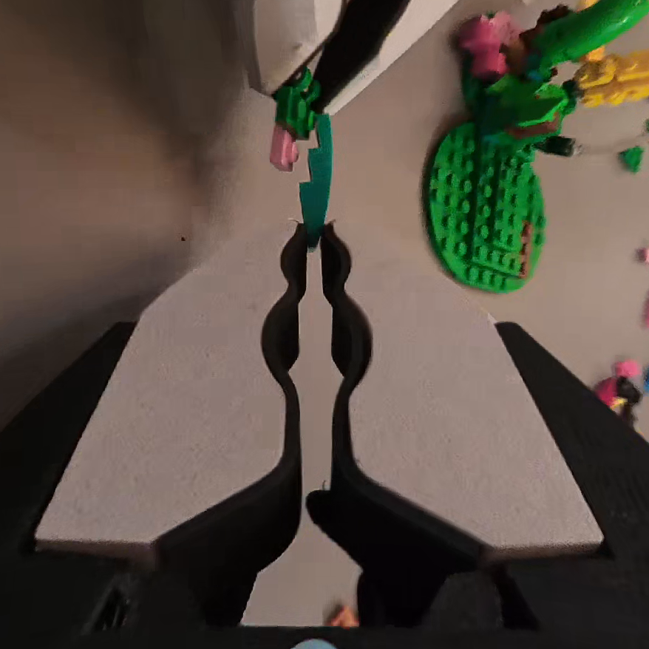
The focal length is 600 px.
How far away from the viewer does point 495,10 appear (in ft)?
0.780

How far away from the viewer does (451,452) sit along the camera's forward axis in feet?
0.252

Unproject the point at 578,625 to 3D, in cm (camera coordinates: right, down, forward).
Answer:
(2.4, 2.8, 6.1)

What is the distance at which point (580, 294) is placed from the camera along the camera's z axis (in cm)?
29.6

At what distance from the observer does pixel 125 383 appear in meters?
0.086

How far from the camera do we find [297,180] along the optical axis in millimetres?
173

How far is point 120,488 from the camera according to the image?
2.84 inches

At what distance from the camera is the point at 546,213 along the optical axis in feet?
0.889

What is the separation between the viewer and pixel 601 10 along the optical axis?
0.665 ft

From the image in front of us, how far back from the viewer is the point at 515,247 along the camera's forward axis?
0.235 metres
